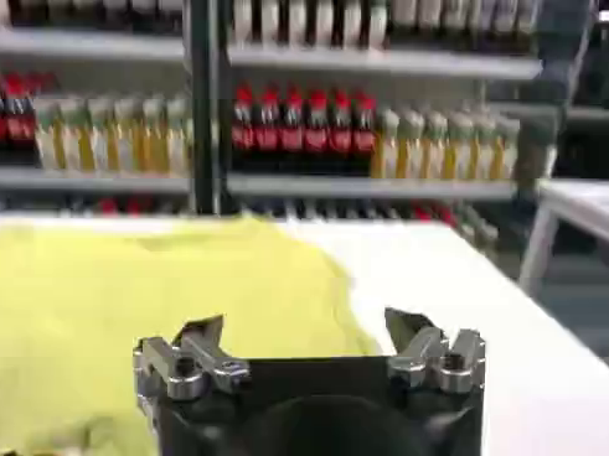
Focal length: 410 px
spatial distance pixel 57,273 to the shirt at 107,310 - 9.2 cm
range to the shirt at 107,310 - 36.7 cm
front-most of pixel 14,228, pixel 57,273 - pixel 57,273
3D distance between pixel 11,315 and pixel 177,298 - 14.3 cm
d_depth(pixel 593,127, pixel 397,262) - 162.1 cm
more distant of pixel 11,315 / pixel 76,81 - pixel 76,81
